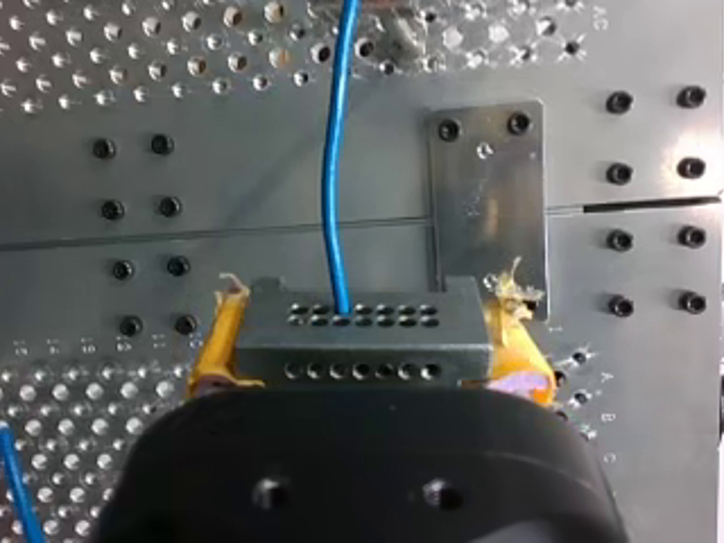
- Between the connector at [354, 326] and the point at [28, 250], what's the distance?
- Around 30.1cm
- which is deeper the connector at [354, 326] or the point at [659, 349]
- The point at [659, 349]
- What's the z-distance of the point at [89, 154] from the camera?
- Around 34.2cm
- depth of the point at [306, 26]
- Around 31.4cm
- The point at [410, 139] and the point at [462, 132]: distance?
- Around 2.5cm
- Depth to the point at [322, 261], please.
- Around 33.3cm
